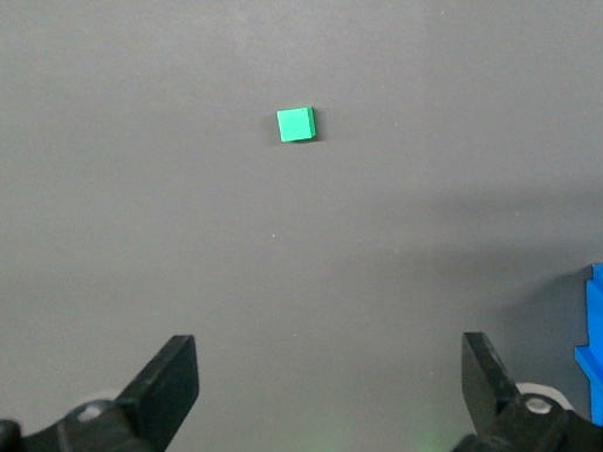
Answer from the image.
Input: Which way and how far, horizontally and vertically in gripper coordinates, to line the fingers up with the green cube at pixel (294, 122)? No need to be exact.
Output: 0.07 m to the left, 0.11 m up
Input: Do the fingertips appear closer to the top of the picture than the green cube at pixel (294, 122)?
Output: no
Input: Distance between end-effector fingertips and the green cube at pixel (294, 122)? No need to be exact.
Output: approx 0.39 m
